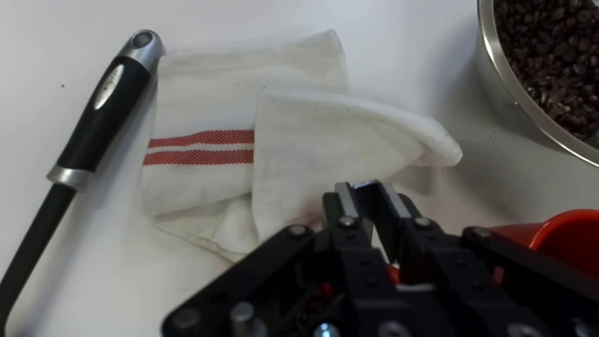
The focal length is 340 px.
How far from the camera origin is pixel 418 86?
11.06 inches

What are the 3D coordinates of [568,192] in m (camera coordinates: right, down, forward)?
(0.213, 0.019, 0.271)

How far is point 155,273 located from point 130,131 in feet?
0.346

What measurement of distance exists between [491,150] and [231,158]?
204mm

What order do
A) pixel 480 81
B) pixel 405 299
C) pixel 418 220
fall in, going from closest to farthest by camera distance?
pixel 405 299, pixel 418 220, pixel 480 81

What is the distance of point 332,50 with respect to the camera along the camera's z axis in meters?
0.239

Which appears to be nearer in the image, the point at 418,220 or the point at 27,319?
the point at 418,220

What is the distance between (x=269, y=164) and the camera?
212mm

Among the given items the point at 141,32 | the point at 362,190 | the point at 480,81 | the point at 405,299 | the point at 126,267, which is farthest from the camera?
the point at 480,81

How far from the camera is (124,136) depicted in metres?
0.255

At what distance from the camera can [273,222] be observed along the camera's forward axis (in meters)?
0.211

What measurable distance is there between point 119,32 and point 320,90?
169mm

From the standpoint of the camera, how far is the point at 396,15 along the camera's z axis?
29.3cm

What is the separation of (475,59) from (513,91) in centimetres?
10.0

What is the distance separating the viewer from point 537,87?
28.4 cm

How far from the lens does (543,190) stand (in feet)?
0.886

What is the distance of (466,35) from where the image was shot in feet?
0.964

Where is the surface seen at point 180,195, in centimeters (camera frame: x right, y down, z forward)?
(-7.4, 1.7, 21.6)

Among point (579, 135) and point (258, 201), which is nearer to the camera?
point (258, 201)

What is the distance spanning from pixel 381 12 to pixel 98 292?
1.000 feet

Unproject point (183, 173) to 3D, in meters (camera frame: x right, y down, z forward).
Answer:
(-0.072, 0.003, 0.216)

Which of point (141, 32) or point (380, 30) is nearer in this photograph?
point (141, 32)
